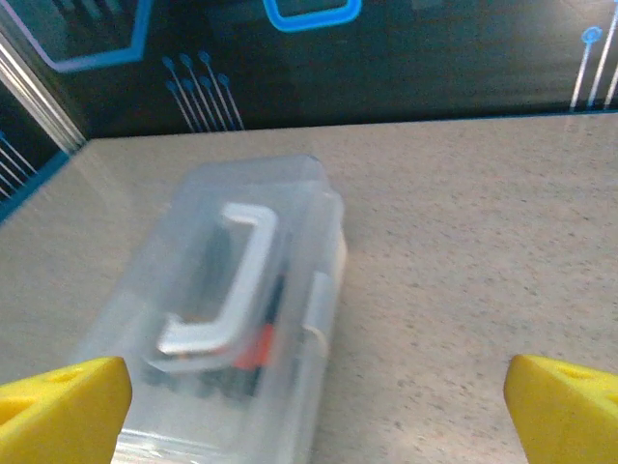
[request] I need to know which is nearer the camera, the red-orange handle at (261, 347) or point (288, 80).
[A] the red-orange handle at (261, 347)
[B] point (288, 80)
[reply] [A] the red-orange handle at (261, 347)
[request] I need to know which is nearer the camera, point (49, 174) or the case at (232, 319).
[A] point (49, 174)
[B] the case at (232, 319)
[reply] [B] the case at (232, 319)
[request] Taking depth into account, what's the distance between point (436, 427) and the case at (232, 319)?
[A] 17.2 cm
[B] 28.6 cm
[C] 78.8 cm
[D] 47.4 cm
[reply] [A] 17.2 cm
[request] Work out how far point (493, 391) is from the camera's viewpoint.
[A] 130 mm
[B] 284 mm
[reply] [B] 284 mm
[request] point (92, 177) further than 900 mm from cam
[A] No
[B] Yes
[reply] [A] No
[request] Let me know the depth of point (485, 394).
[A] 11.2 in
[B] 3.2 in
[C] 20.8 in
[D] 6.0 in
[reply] [A] 11.2 in
